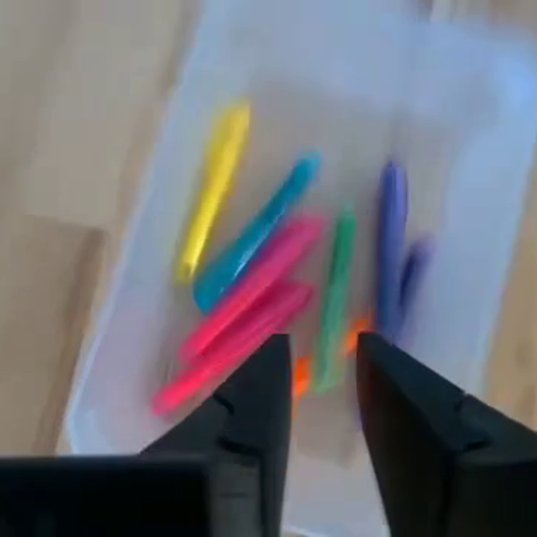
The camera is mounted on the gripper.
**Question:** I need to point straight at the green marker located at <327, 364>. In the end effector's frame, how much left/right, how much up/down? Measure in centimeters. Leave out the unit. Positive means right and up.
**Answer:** [1.0, -5.6]

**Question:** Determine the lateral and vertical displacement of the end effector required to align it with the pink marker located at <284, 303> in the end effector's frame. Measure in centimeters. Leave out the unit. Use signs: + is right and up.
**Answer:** [-0.9, -3.0]

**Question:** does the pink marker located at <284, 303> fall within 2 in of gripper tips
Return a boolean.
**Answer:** False

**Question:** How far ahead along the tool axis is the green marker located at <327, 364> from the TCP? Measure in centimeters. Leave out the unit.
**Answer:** 8.6

